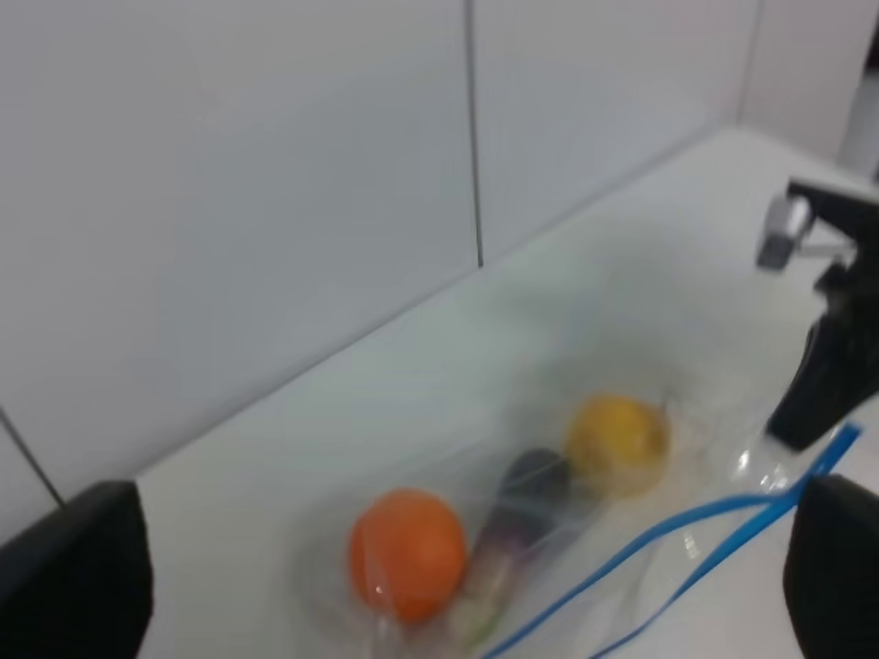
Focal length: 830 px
Determine whether the yellow fruit at (618, 442) is narrower than 1 inch. Return a boolean. -> False
